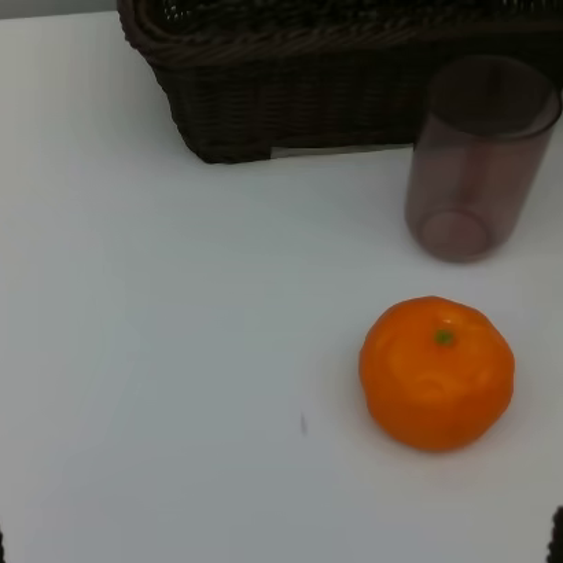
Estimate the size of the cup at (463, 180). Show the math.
Real span ≈ 11.4 cm
Opposite edges: (434, 256), (511, 59)
Span in the image = sqrt((511 - 434)^2 + (256 - 59)^2) = 212 px
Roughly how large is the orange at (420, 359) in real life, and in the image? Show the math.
Real span ≈ 7.4 cm
Opposite edges: (379, 318), (488, 426)
Span in the image = sqrt((488 - 379)^2 + (426 - 318)^2) = 153 px
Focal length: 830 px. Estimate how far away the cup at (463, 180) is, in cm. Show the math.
Distance from the camera = focal length * real span / span in the image = 830 * 11.4 / 212 = 44.6 cm
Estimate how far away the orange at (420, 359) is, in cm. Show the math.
Distance from the camera = focal length * real span / span in the image = 830 * 7.4 / 153 = 40.1 cm
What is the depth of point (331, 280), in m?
0.492
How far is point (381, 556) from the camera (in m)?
0.393
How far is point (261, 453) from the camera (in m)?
0.426
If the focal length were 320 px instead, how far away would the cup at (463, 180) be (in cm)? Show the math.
Distance from the camera = focal length * real span / span in the image = 320 * 11.4 / 212 = 17.2 cm
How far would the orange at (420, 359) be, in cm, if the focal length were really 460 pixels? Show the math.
Distance from the camera = focal length * real span / span in the image = 460 * 7.4 / 153 = 22.2 cm
